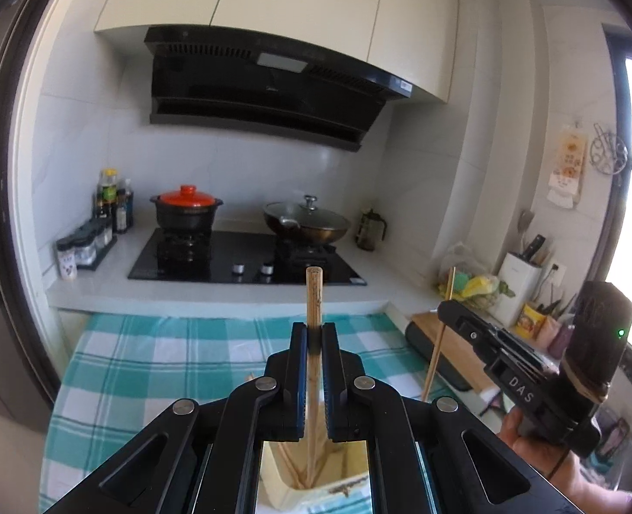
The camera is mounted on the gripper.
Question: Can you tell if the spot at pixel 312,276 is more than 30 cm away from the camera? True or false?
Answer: False

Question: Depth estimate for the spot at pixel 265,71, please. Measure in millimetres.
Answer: 754 mm, roughly.

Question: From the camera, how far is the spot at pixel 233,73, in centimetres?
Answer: Close to 73.0 cm.

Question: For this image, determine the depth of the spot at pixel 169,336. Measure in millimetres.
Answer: Looks like 537 mm.

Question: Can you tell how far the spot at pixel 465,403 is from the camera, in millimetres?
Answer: The spot at pixel 465,403 sits about 486 mm away.

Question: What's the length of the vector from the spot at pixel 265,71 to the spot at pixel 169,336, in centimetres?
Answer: Close to 87.4 cm.

